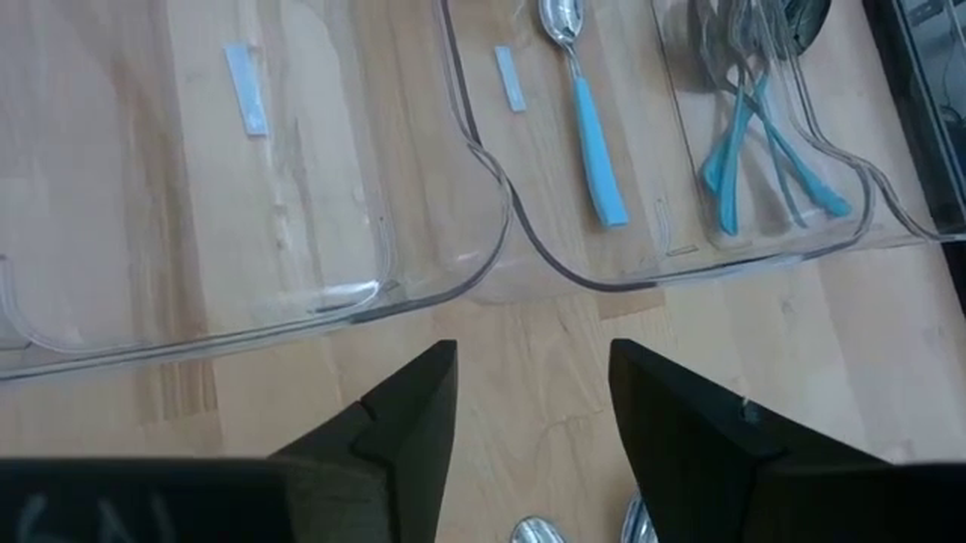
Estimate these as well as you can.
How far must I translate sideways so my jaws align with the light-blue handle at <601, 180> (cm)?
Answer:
right: 5.4 centimeters
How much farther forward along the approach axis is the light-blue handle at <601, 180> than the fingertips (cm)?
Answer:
approx. 18.4 centimeters
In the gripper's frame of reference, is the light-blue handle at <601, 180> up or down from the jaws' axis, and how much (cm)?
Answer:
up: 0.8 centimeters
